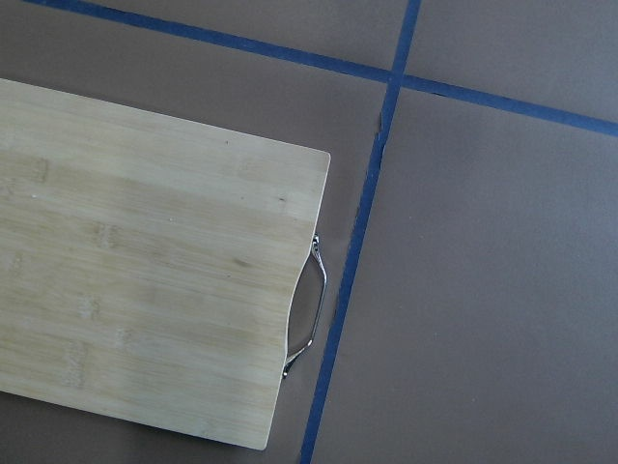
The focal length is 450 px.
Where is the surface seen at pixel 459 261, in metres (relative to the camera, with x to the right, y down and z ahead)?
(0.122, 0.025, 0.365)

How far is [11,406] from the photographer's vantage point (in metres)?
0.367

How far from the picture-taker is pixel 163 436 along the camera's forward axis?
366mm

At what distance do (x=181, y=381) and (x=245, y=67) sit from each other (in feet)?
0.847

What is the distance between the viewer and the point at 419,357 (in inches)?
14.41

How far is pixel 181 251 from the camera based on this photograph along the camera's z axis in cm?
35.4

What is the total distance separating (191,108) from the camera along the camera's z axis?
36.3 cm

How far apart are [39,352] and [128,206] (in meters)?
0.138

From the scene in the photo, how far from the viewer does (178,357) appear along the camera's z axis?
1.168 feet

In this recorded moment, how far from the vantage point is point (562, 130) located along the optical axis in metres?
0.362

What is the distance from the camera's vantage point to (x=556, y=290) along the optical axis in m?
0.365

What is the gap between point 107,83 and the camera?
363mm

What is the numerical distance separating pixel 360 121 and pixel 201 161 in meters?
0.132

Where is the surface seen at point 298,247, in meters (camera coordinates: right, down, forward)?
(-0.009, 0.014, 0.354)

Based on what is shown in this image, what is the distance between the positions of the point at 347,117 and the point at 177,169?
0.142 m

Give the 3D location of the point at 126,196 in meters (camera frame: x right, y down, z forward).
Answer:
(-0.145, -0.027, 0.354)

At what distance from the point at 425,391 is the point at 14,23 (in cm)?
45.2

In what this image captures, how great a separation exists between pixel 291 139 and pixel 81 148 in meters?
0.166
